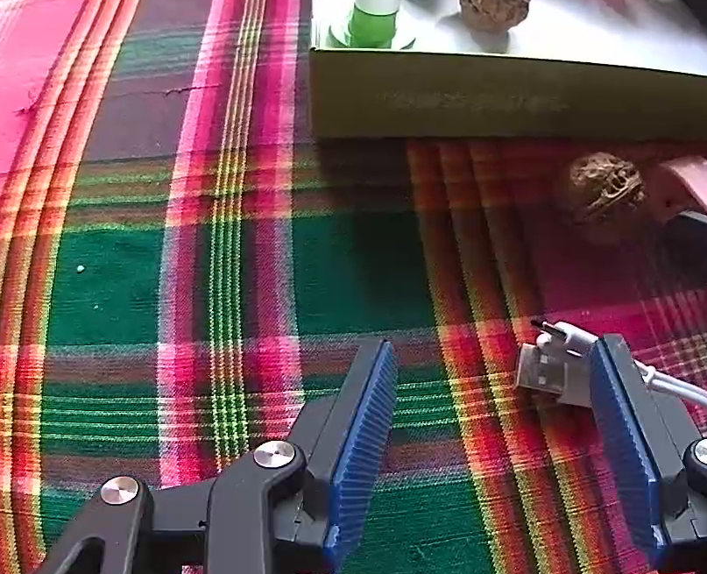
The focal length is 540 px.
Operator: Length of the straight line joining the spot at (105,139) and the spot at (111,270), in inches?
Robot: 2.0
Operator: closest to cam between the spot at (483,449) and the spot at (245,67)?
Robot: spot at (483,449)
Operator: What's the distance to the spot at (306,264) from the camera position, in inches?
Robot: 5.9
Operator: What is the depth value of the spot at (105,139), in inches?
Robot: 6.7
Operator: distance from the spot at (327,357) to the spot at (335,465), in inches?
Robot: 2.2
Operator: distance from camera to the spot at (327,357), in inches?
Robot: 5.5
